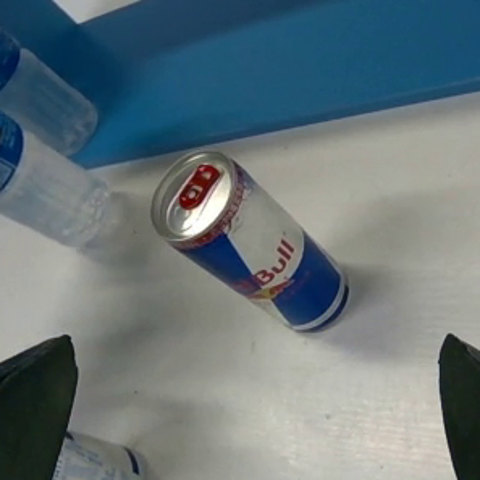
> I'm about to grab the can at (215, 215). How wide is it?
4.9 centimetres.
